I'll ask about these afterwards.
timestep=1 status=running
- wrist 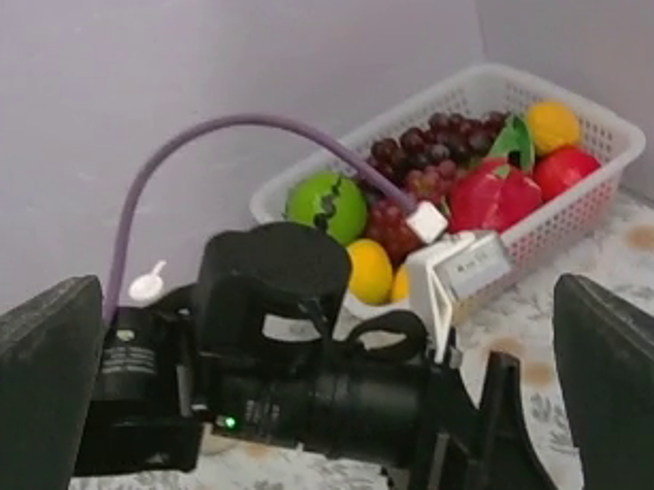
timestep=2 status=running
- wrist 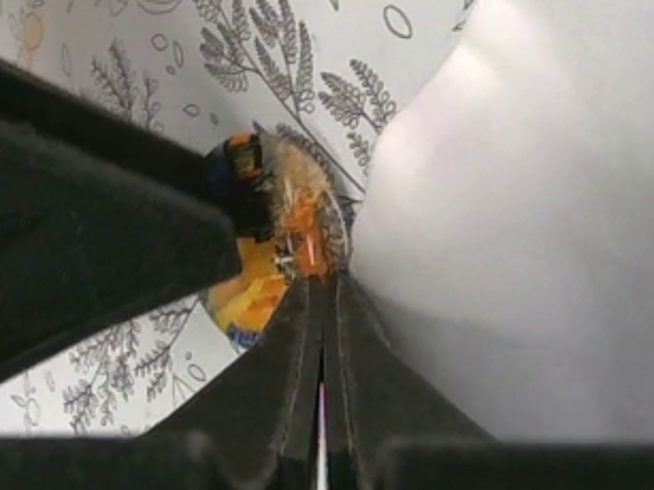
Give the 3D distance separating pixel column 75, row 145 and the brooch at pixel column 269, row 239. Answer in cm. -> It's about 4.2 centimetres.
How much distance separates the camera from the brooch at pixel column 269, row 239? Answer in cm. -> I'd say 16.2 centimetres.
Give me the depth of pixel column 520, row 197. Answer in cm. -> The camera is 12.7 centimetres from pixel column 520, row 197.
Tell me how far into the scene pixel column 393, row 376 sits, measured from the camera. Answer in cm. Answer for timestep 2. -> Its depth is about 9.7 centimetres.
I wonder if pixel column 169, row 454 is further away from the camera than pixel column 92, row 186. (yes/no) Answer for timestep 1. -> no
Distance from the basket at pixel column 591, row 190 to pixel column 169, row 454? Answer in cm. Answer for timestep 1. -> Best guess: 50.7 centimetres.
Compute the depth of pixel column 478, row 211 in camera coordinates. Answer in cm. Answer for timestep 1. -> Around 80.2 centimetres.
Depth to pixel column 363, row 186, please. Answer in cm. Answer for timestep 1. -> I'd estimate 86.5 centimetres.
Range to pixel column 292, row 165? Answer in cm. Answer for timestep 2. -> Looks like 16.3 centimetres.
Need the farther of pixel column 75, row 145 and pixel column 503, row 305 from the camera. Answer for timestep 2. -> Probably pixel column 75, row 145.
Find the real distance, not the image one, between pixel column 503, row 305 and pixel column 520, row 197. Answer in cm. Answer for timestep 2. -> ~1.7 centimetres
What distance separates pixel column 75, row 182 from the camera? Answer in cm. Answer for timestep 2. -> Around 13.8 centimetres.
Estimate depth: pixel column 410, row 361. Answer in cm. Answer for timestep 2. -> It's roughly 14.5 centimetres from the lens.
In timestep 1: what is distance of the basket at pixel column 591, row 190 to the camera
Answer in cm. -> Approximately 77.9 centimetres.
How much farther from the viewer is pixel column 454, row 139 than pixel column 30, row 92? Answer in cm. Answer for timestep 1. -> Looks like 11.4 centimetres.
